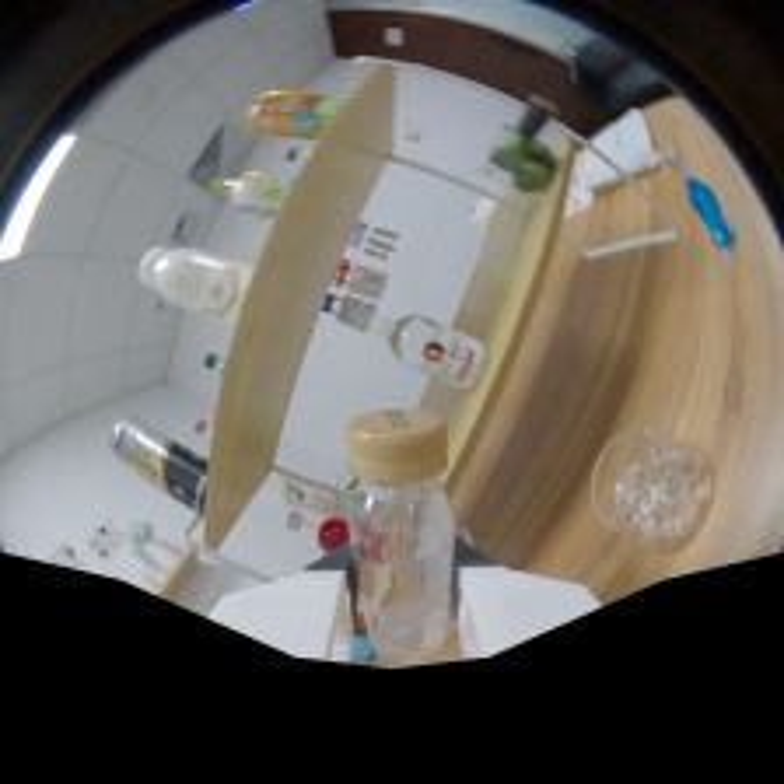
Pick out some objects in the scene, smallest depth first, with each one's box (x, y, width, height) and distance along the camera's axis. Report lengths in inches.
- white labelled bottle: [210, 172, 84, 45], 6.9 in
- white labelled bottle: [140, 245, 116, 81], 7.4 in
- white labelled bottle: [368, 315, 118, 73], 8.0 in
- wooden shelf: [206, 66, 190, 484], 8.7 in
- black beverage can: [108, 416, 98, 98], 8.7 in
- wooden shelf: [424, 140, 150, 350], 9.1 in

